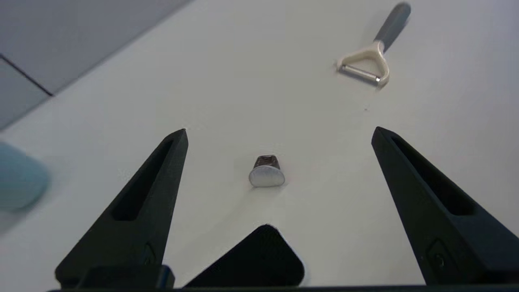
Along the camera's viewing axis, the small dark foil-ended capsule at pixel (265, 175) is 26.3 cm out.
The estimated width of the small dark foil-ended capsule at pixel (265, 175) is 3.0 cm.
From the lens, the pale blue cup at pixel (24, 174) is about 29.5 cm away.
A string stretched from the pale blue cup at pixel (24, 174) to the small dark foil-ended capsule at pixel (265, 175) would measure 27.7 cm.
